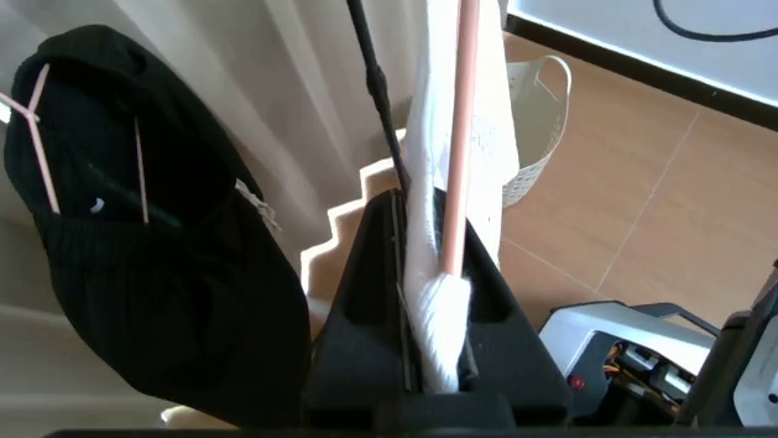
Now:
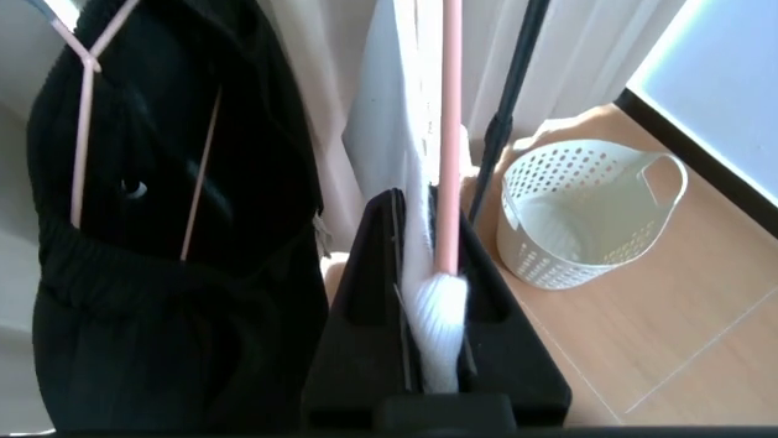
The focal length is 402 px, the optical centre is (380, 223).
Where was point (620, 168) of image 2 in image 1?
[519, 83]
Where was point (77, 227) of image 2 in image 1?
[58, 213]
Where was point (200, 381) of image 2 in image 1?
[191, 315]
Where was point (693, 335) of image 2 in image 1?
[632, 200]
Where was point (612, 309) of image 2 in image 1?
[561, 204]
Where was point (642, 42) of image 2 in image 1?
out of view
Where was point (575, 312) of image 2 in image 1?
[531, 218]
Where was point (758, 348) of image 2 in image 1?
[685, 189]
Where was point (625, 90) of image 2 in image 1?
[508, 16]
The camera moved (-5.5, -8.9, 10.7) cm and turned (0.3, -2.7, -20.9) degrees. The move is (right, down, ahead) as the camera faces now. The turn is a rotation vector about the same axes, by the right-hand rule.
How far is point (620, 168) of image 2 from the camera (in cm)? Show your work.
Same point in image 1: (519, 83)
Lens distortion: small
With the camera's turn undone = (519, 83) rotated by (-0.3, 2.7, 20.9) degrees = (582, 146)
Parallax in x = 582 - 620 = -38 px
Pixels from centre = 582 - 380 = 202 px
Depth = (focal length * move right - pixels from centre * move ahead) / parallax = (402 * (-5.5) - 202 * 10.7) / (-38) = (-2211 - 2161.4) / (-38) = -4372.4 / (-38) = 115.1 cm
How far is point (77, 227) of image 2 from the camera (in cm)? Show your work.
Same point in image 1: (58, 213)
Lens distortion: small
With the camera's turn undone = (58, 213) rotated by (-0.3, 2.7, 20.9) degrees = (111, 109)
Parallax in y = 109 - 227 = -118 px
Pixels from centre = 109 - 223 = -114 px
Depth = (focal length * move down - pixels from centre * move ahead) / parallax = (402 * (-8.9) - (-114) * 10.7) / (-118) = (-3577.8 - (-1219.8)) / (-118) = -2358 / (-118) = 20.0 cm
